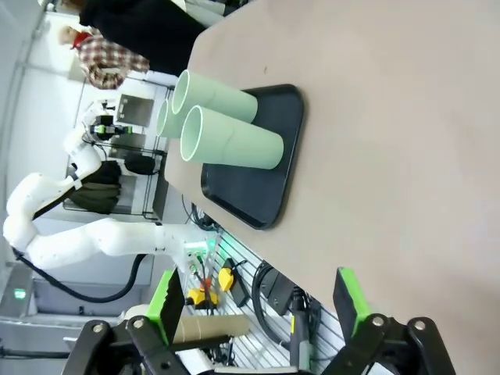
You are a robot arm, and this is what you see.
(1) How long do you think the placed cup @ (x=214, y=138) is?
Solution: approx. 0.171 m
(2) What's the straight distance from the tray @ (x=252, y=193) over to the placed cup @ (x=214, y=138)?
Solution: approx. 0.176 m
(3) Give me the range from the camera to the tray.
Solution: approx. 0.546 m
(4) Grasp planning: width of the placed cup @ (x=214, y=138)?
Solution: approx. 0.072 m
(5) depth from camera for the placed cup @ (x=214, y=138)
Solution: approx. 0.397 m
